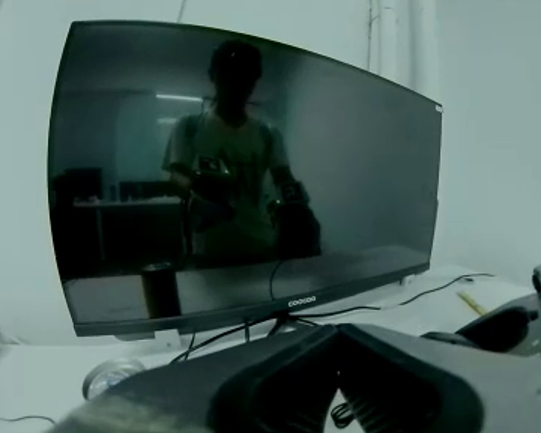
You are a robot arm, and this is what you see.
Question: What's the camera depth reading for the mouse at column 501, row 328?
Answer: Around 5.6 inches

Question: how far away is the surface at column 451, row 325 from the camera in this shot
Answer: Around 13.7 inches

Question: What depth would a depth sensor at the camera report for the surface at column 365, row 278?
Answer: Around 14.0 inches

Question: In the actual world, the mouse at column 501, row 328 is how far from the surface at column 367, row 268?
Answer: Around 8.7 inches

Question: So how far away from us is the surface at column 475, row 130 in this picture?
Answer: Around 22.3 inches

